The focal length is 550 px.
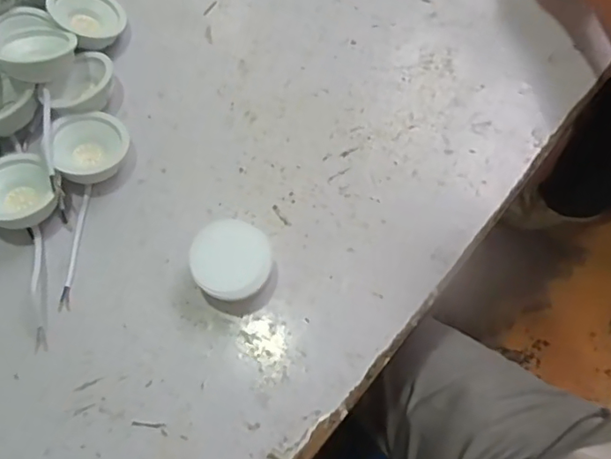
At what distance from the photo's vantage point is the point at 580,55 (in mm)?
524

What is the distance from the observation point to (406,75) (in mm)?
520

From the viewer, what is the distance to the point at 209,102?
518 mm

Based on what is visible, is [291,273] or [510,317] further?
[510,317]

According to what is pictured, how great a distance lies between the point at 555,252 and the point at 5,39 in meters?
1.131

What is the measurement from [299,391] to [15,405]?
0.730ft

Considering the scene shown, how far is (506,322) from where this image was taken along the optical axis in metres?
1.191

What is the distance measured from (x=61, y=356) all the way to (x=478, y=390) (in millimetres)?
366

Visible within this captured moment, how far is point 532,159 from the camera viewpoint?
1.596 feet

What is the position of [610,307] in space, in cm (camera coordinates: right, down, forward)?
(63.7, 16.3, 118.8)

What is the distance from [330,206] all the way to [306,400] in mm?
162

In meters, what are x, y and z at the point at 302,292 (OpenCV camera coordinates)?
(-0.002, 0.051, 0.449)

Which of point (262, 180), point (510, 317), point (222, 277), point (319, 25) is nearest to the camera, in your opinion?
point (222, 277)

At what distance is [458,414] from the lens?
0.510m

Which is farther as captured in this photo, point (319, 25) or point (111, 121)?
point (319, 25)

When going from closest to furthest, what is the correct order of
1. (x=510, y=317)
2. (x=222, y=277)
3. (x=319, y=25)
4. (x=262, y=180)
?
1. (x=222, y=277)
2. (x=262, y=180)
3. (x=319, y=25)
4. (x=510, y=317)

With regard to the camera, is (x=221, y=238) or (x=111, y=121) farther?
(x=111, y=121)

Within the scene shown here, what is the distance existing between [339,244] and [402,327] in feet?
0.276

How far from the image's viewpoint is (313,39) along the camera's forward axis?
53.8cm

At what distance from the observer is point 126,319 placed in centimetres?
44.2

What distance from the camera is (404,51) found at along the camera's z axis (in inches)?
20.94

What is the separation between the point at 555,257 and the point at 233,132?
3.154 feet

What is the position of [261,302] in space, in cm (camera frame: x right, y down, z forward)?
(-3.6, 5.9, 44.6)
